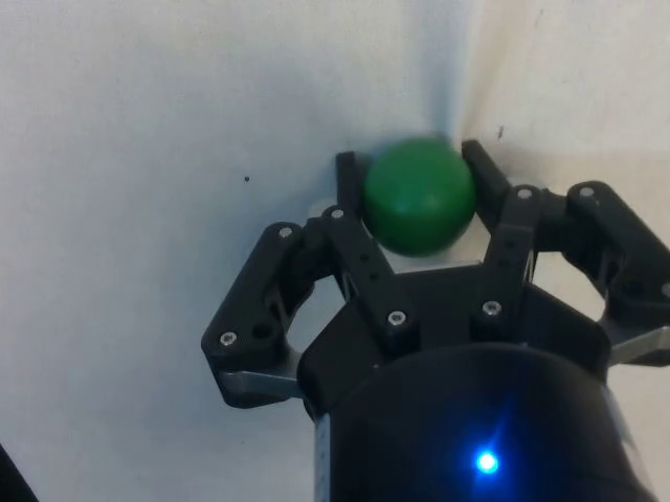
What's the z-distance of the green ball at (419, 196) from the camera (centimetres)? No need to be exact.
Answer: 23 centimetres
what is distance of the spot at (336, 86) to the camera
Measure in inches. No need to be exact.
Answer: 9 inches
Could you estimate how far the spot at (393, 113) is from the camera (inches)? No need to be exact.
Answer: 10 inches
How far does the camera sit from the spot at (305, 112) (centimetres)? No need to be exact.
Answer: 24 centimetres
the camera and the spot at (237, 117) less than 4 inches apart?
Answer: No
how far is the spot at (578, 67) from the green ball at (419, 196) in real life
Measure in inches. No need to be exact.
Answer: 3 inches
